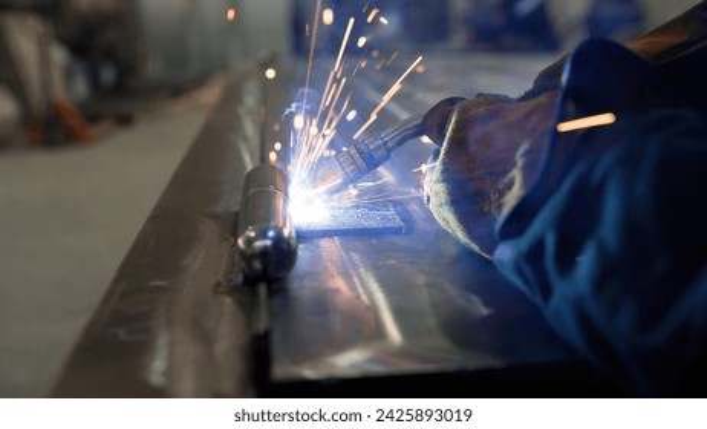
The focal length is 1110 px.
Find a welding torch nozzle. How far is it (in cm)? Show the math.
Position in the image: (363, 157)
Endpoints: (314, 187), (421, 120)
Span in pixels = √((421 - 314)² + (187 - 120)²) = 126 px
True span ≈ 9.5 cm
Distance from the camera = focal length × true span / span in pixels = 1110 × 9.5 / 126 = 83.7 cm
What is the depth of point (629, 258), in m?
0.613
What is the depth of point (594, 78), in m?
0.656
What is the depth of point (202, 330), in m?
0.669
